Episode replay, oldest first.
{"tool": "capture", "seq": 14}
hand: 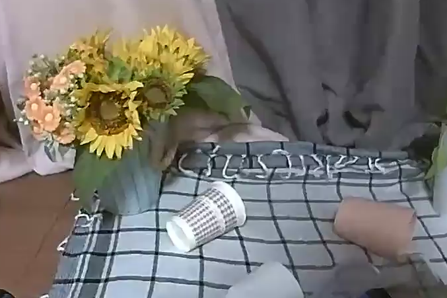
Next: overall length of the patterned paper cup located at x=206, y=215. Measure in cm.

around 11.1 centimeters

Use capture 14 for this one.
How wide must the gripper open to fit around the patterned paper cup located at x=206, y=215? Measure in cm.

around 6.1 centimeters

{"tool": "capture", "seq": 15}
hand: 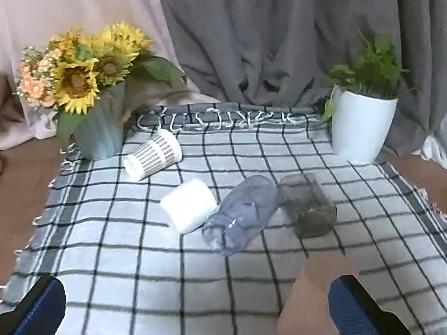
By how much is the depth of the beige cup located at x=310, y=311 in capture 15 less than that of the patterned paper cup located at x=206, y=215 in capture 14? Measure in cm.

25.8 centimeters

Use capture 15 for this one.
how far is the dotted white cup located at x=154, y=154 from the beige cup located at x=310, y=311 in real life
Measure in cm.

around 39.5 centimeters

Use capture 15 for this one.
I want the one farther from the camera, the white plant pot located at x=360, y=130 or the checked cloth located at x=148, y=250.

the white plant pot

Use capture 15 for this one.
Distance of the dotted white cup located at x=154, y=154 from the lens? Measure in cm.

around 57.4 centimeters

